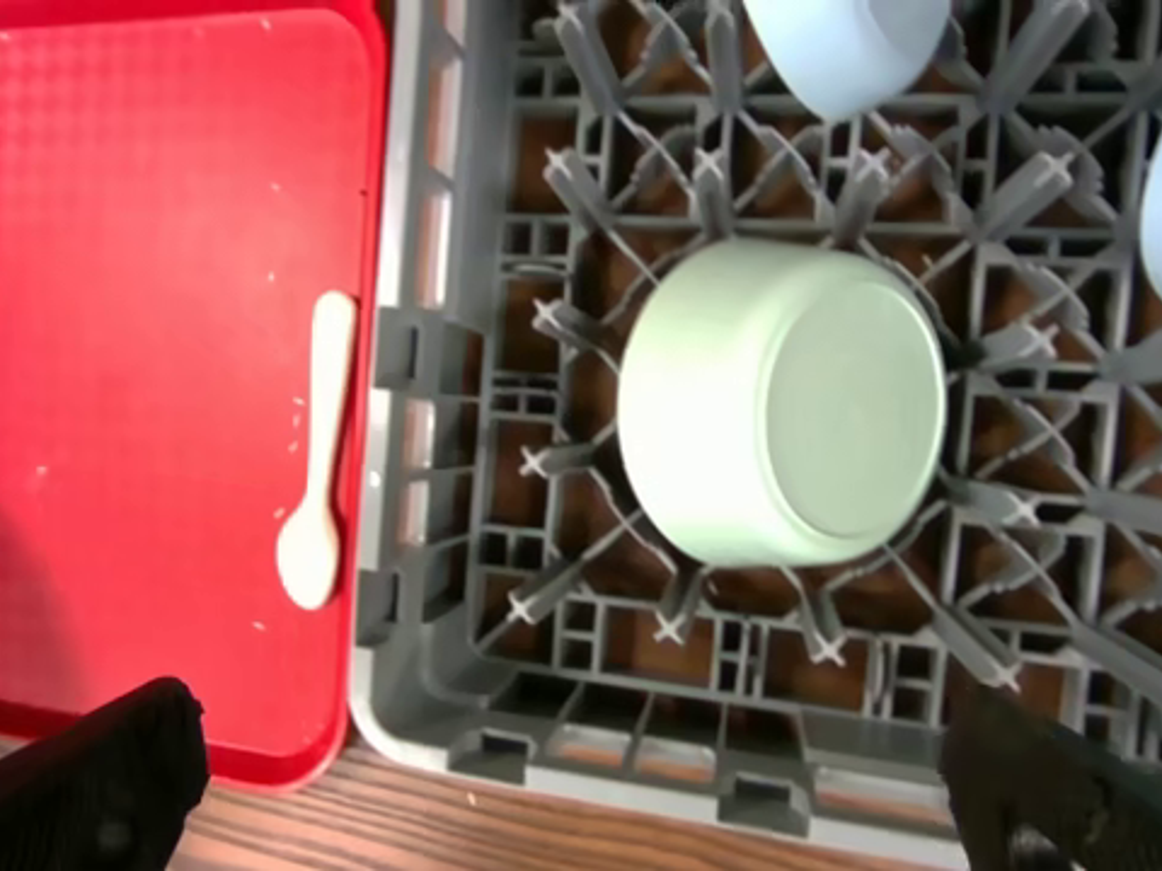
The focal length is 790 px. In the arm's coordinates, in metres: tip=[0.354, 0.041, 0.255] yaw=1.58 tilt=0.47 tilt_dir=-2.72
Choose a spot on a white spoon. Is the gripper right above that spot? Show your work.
White spoon: pixel (306, 540)
Spot straight below the gripper: (675, 538)
Error right in the image: about -0.190 m
Error up in the image: about -0.019 m
Image right, in the arm's axes = (cos(yaw), sin(yaw)) = (cos(1.58), sin(1.58)) = (-0.009, 1.000)
Image up, in the arm's axes = (-sin(yaw), cos(yaw)) = (-1.000, -0.009)
Move = error right * image right + error up * image up = -0.190 * (-0.009, 1.000) + (-0.019) * (-1.000, -0.009) = (0.021, -0.190) m
New position = tip + move = (0.354, 0.041) + (0.021, -0.190) = (0.375, -0.149) m
Length of the move = sqrt(0.021^2 + (-0.190)^2) = 0.191 m
Lined up (within 0.02 m)? 0.191 >= 0.02, so no
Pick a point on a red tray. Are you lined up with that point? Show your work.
Red tray: pixel (139, 172)
Spot straight below the gripper: (675, 538)
Error right in the image: about -0.294 m
Error up in the image: about 0.174 m
Image right, in the arm's axes = (cos(yaw), sin(yaw)) = (cos(1.58), sin(1.58)) = (-0.009, 1.000)
Image up, in the arm's axes = (-sin(yaw), cos(yaw)) = (-1.000, -0.009)
Move = error right * image right + error up * image up = -0.294 * (-0.009, 1.000) + 0.174 * (-1.000, -0.009) = (-0.171, -0.296) m
New position = tip + move = (0.354, 0.041) + (-0.171, -0.296) = (0.183, -0.255) m
Length of the move = sqrt((-0.171)^2 + (-0.296)^2) = 0.342 m
Lined up (within 0.02 m)? 0.342 >= 0.02, so no
